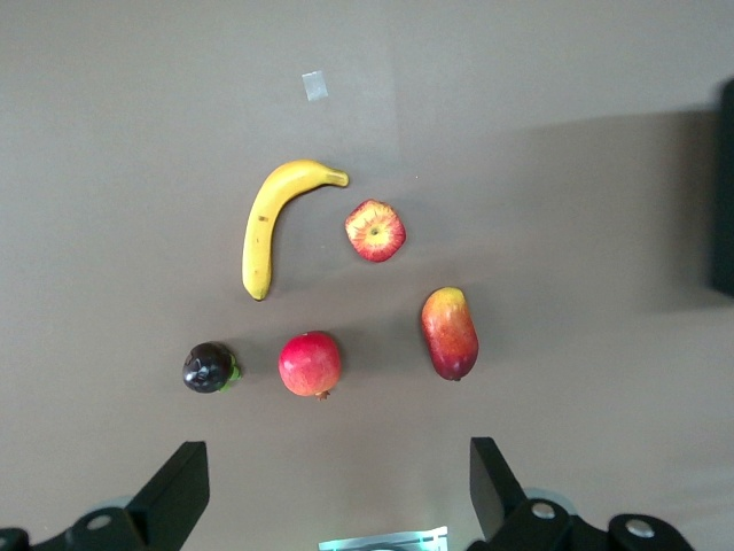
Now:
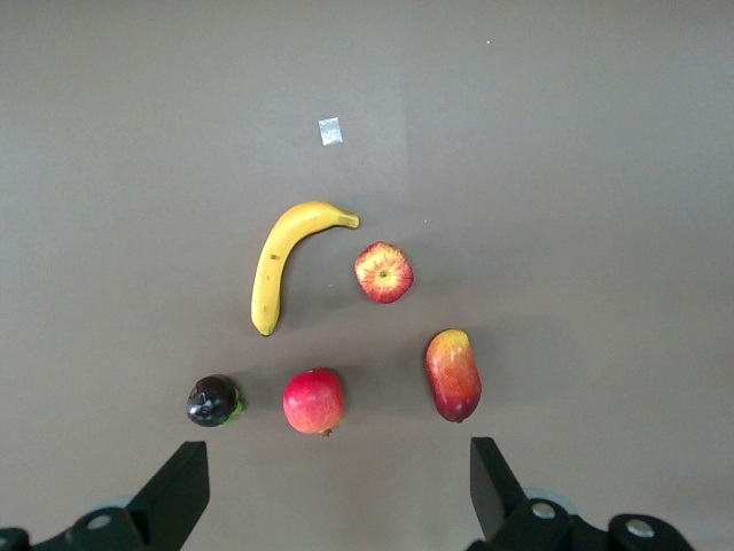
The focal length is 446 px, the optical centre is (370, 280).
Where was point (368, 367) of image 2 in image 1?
[364, 329]
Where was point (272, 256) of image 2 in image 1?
[260, 218]
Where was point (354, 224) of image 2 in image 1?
[344, 182]
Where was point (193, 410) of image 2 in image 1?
[189, 376]
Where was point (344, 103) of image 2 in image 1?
[328, 55]
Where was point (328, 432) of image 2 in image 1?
[326, 394]
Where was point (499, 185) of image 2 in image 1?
[491, 136]
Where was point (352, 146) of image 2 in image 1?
[338, 100]
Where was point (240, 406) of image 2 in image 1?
[236, 372]
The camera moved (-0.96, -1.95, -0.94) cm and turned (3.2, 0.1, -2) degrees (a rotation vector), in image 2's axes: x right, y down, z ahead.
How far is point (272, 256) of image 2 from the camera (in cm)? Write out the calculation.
Same point in image 1: (260, 218)
Lens distortion: small
Without the rotation = (260, 218) rotated by (-3.2, -0.1, 2) degrees = (262, 239)
Disparity in y = 239 − 256 = -17 px
Pixels from centre = 239 − 280 = -41 px
Depth = (focal length × move down − pixels from centre × move ahead) ÷ disparity = (446 × (-1.95) − (-41) × (-0.94)) ÷ (-17) = (-869.7 − 38.54) ÷ (-17) = -908.24 ÷ (-17) = 53.4 cm
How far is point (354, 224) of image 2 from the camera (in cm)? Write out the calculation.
Same point in image 1: (344, 182)
Lens distortion: small
Without the rotation = (344, 182) rotated by (-3.2, -0.1, 2) degrees = (346, 207)
Disparity in y = 207 − 224 = -17 px
Pixels from centre = 207 − 280 = -73 px
Depth = (focal length × move down − pixels from centre × move ahead) ÷ disparity = (446 × (-1.95) − (-73) × (-0.94)) ÷ (-17) = (-869.7 − 68.62) ÷ (-17) = -938.32 ÷ (-17) = 55.2 cm
